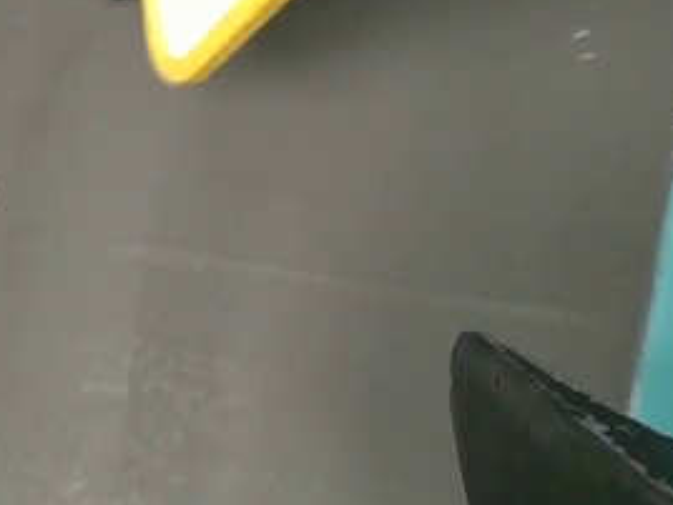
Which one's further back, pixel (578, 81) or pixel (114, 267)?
pixel (114, 267)
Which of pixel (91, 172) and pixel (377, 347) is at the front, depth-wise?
Looks like pixel (377, 347).
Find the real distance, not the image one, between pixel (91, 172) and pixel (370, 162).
Approximately 8.2 cm.
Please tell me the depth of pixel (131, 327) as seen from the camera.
Somewhere near 25.6 cm.
